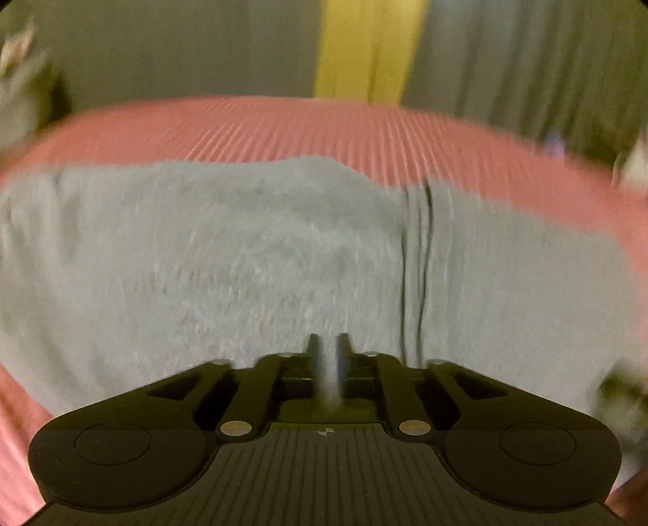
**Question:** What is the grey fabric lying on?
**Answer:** A pinkish-red ribbed cover

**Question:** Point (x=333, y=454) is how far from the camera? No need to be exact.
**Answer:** 5 cm.

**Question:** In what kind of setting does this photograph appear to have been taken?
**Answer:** Indoors, in front of curtains

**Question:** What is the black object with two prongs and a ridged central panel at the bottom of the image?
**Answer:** The gripper

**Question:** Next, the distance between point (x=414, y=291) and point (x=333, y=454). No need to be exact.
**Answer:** 15 cm.

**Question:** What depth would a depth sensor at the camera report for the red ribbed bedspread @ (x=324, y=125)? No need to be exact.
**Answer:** 40 cm.

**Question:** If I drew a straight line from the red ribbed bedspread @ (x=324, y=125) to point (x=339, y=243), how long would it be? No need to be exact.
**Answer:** 27 cm.

